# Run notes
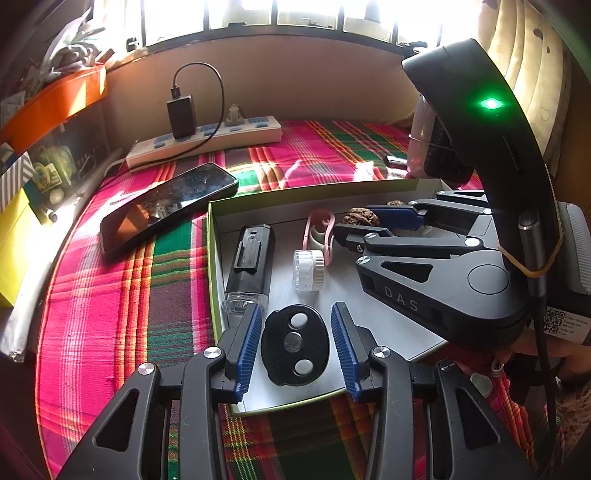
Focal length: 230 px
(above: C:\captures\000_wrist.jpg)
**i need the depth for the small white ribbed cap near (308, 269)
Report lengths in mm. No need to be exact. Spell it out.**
one hundred thirty-nine millimetres

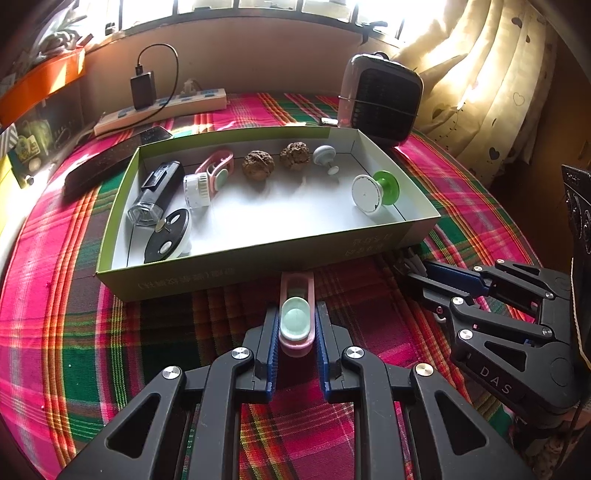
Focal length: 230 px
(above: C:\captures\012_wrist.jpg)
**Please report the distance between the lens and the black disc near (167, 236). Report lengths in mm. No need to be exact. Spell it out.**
one hundred twenty-four millimetres

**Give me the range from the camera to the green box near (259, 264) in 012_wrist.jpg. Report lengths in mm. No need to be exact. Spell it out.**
one hundred twenty-five millimetres

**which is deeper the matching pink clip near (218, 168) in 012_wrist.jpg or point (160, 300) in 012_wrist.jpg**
the matching pink clip near (218, 168) in 012_wrist.jpg

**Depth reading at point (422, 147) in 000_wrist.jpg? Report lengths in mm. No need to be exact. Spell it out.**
two hundred thirty-six millimetres

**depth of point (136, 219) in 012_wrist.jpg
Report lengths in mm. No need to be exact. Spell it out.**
one hundred forty-three millimetres

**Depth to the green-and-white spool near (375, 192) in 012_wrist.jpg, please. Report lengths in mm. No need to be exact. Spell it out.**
one hundred seventy-one millimetres

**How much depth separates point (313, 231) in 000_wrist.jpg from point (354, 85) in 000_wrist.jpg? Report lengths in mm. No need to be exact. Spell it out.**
two hundred twenty-two millimetres

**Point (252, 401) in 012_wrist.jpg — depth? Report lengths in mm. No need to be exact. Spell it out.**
sixty-four millimetres

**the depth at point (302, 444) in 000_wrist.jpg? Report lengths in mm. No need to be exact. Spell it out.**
ninety-two millimetres

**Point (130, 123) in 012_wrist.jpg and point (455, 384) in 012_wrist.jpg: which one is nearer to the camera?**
point (455, 384) in 012_wrist.jpg

